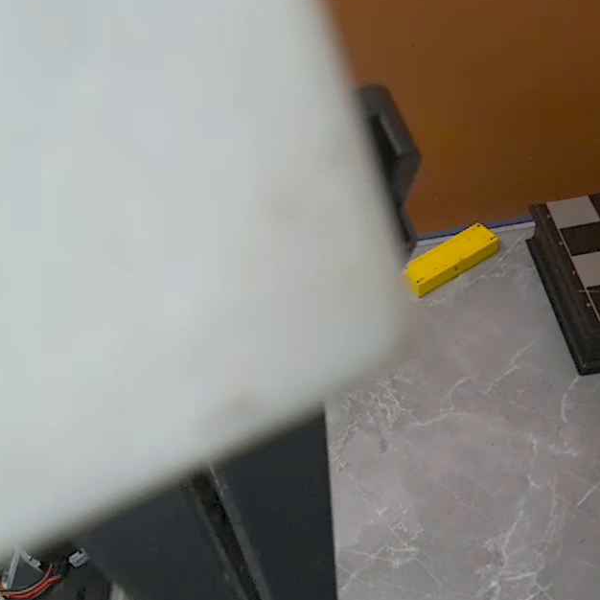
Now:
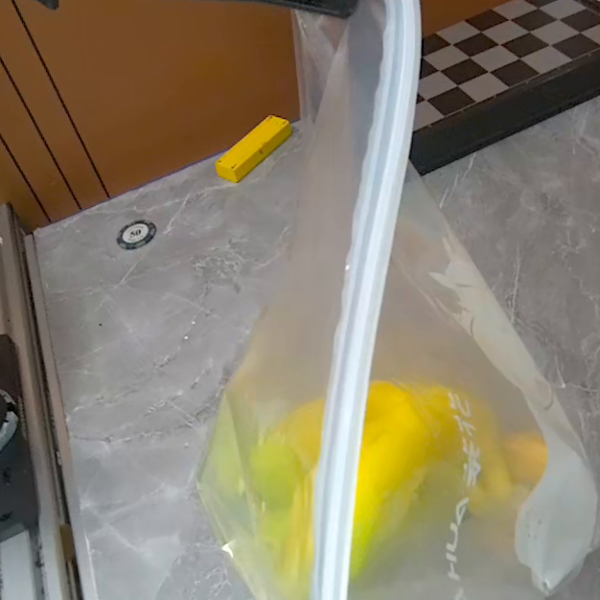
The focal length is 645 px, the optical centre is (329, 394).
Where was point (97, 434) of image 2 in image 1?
hidden
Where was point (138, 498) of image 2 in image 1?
out of view
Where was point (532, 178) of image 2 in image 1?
out of view
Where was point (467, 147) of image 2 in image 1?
out of view
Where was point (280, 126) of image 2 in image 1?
[485, 241]
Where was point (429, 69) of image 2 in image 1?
out of view
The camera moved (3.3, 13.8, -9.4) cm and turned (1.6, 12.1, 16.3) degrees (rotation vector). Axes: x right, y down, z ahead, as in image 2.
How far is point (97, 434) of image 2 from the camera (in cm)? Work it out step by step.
Match in image 1: hidden, so can't triangulate
Estimated depth: about 50.6 cm
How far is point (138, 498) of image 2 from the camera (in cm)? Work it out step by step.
Match in image 1: out of view, so can't triangulate
Estimated depth: about 46.4 cm
